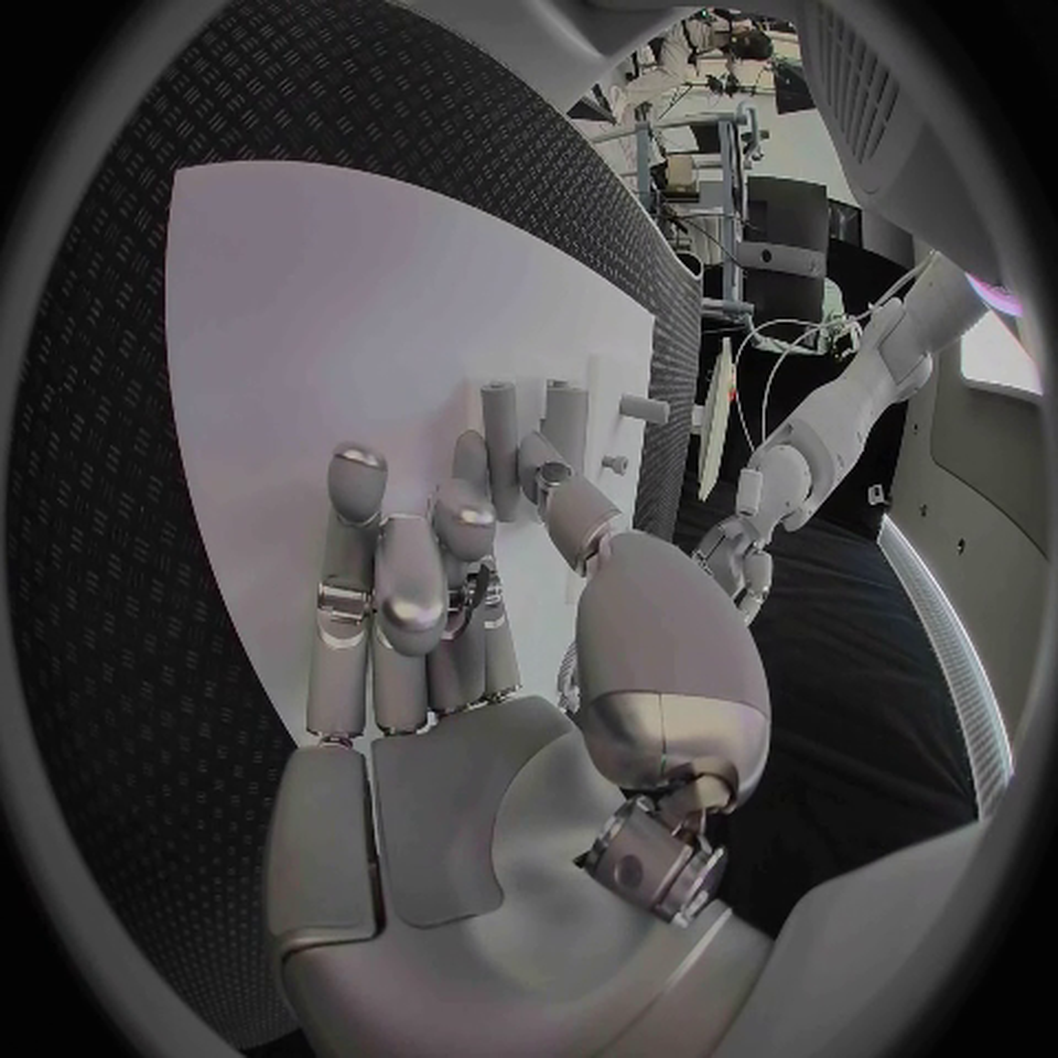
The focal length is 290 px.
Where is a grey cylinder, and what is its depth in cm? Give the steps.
Pixel: (563, 424)
Edge pixels: (543, 425), (585, 429)
Span in the image = √((585 - 543)² + (429 - 425)²) = 42 px
Actual span ≈ 2.3 cm
Distance = focal length · actual span / span in the image = 290 · 2.3 / 42 = 15.9 cm
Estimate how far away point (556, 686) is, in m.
0.301
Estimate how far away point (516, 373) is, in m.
0.150
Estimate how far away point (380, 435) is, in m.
0.103
